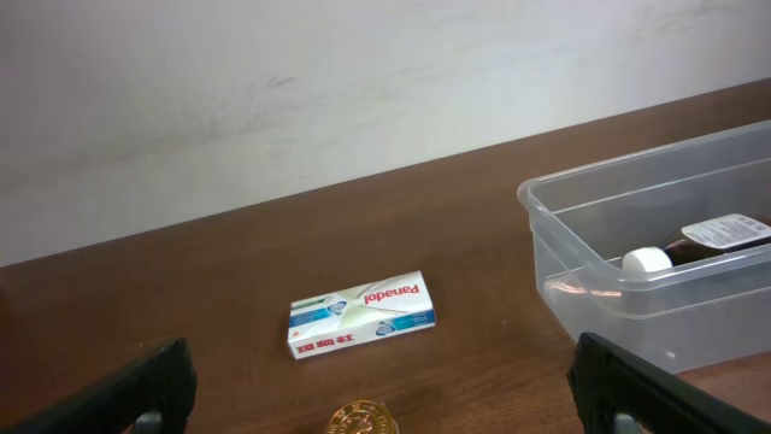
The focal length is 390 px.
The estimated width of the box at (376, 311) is 1.9 in.
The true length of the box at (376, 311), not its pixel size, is 4.8 in.
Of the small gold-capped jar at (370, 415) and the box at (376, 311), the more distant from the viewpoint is the box.
